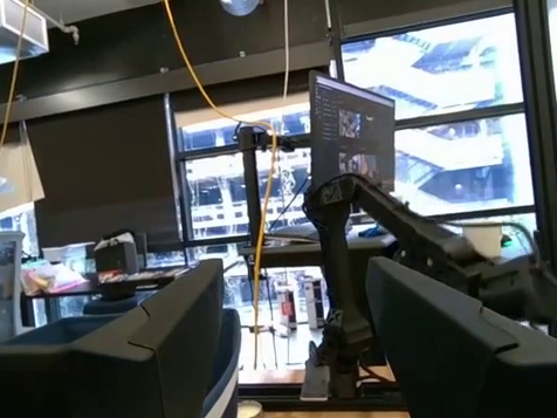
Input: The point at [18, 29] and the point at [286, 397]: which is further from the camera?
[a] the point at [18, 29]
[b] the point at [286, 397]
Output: a
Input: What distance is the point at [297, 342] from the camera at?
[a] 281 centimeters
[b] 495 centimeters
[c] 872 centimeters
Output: a
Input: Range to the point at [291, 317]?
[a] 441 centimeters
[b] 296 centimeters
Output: b
